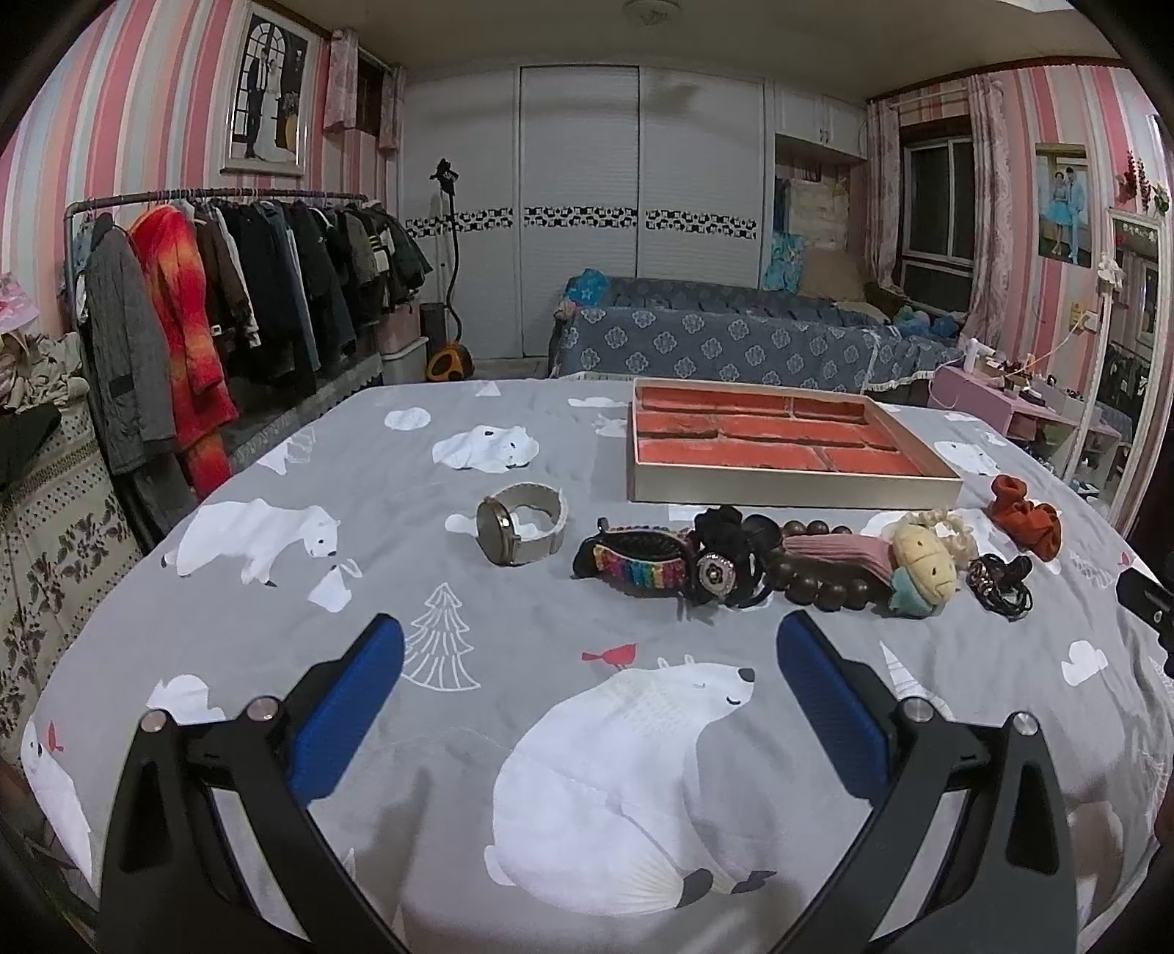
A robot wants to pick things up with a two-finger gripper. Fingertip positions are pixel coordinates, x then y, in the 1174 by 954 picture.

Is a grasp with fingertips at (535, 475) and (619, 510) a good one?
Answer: No

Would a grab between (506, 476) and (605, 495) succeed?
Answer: No

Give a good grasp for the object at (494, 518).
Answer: [[473, 539], [578, 512]]

